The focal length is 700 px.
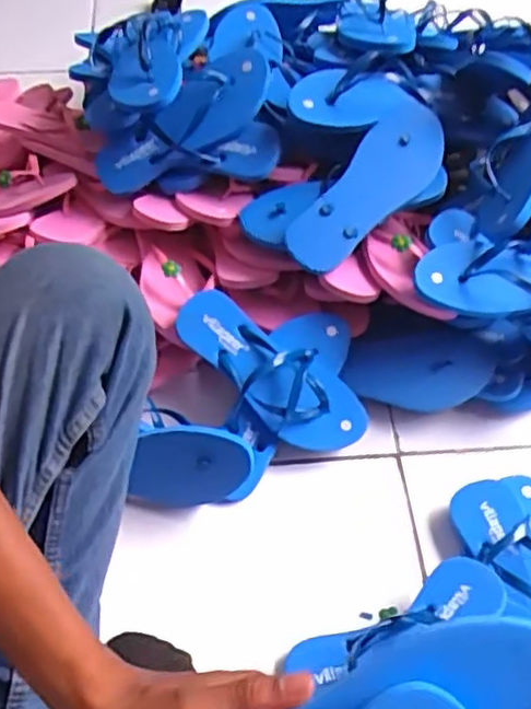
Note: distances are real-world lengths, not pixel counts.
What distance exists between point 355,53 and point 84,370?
23.46 inches

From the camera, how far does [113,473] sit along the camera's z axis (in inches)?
20.29

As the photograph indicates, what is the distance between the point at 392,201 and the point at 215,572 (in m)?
0.486

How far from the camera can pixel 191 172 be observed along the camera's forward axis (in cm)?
85.7

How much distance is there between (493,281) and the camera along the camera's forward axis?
2.398ft

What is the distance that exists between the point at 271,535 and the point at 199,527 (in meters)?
0.087

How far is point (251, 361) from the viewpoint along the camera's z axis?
779 mm

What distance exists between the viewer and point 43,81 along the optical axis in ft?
3.742

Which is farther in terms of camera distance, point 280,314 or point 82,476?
point 280,314

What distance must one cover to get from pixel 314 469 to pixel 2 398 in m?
0.444

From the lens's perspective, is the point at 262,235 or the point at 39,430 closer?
the point at 39,430

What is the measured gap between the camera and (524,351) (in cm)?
82.2

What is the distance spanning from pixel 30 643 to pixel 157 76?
0.660m

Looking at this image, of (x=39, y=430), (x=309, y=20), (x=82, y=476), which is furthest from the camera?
(x=309, y=20)

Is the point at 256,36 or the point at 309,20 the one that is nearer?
the point at 256,36

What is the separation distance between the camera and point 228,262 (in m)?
0.839

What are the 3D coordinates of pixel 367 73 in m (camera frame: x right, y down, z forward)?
(0.119, -0.327, 0.829)

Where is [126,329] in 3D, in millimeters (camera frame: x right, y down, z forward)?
(-95, -17, 478)

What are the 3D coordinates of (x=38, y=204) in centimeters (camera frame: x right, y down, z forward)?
(-27.7, -18.3, 86.6)

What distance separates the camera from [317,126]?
0.810 meters

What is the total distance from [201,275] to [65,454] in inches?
18.40

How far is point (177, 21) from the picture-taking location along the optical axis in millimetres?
891

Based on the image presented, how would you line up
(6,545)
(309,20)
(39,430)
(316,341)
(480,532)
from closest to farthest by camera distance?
(6,545) < (39,430) < (480,532) < (316,341) < (309,20)
